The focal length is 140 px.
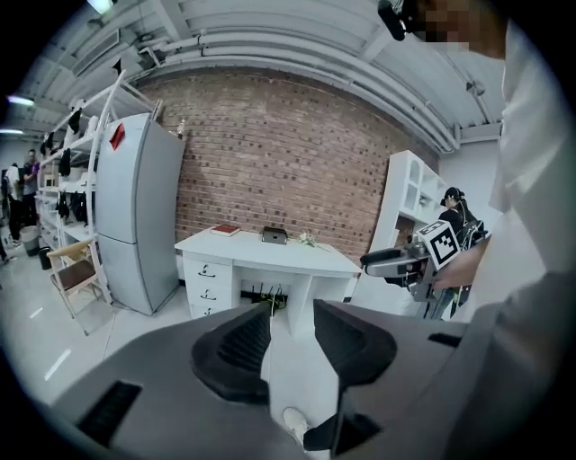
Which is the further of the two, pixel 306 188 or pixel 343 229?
pixel 343 229

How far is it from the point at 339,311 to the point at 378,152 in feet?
6.05

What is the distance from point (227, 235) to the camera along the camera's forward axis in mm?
999

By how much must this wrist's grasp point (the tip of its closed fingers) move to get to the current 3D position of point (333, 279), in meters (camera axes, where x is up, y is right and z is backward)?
(-0.291, 0.302, -0.811)

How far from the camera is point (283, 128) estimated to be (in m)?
1.11

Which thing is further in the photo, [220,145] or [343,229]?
[343,229]

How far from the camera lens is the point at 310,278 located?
0.88 metres

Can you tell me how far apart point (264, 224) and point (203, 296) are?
0.79 m

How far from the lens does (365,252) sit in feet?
5.00

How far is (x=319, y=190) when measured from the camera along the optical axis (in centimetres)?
129.0

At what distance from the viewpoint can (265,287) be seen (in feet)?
4.41

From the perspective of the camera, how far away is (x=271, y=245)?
101.0cm

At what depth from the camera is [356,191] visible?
134.6cm

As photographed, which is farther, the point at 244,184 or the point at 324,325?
the point at 244,184

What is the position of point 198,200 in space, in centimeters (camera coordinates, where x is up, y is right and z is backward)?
(30.1, -88.0, -114.1)

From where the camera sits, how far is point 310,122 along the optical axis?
1.12m

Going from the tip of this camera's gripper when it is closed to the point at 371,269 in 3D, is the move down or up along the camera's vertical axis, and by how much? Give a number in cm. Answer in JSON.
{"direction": "down", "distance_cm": 2.2}

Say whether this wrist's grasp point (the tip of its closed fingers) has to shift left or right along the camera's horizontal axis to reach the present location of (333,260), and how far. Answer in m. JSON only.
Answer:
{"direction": "right", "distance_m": 0.305}

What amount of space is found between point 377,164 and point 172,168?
2066mm

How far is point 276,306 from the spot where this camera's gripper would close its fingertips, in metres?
1.42

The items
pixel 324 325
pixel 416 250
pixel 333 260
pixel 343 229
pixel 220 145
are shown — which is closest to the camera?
pixel 324 325

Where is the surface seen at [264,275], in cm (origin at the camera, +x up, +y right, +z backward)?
(-43.5, -26.1, -131.1)

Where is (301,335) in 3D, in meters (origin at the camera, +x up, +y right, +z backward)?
(-0.908, 0.094, -1.017)

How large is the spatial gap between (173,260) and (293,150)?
1.61 meters

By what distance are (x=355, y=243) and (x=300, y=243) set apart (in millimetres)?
718

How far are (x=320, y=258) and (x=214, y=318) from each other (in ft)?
3.09

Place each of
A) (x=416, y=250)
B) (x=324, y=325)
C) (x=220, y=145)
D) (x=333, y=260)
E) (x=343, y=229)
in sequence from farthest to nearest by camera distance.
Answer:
(x=343, y=229)
(x=220, y=145)
(x=333, y=260)
(x=416, y=250)
(x=324, y=325)
